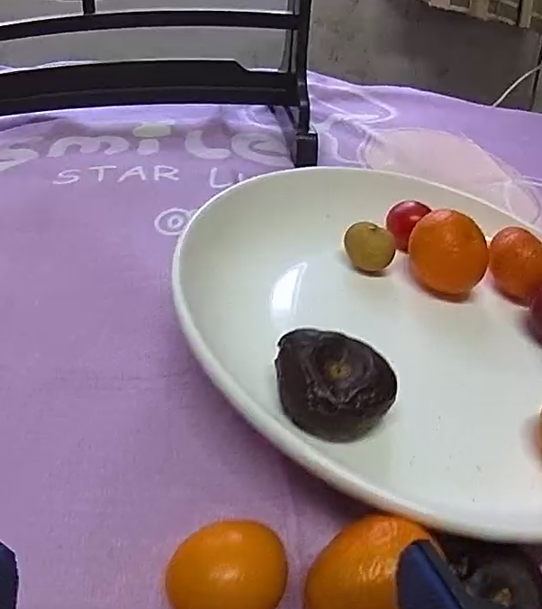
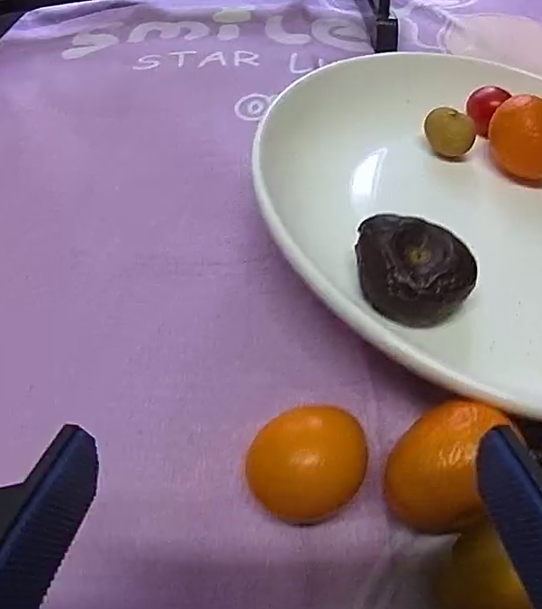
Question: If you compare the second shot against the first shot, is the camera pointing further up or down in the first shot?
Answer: up

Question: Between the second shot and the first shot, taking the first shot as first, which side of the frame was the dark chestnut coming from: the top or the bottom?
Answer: the bottom

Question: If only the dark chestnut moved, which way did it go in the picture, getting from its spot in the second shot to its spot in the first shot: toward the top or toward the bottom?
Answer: toward the bottom

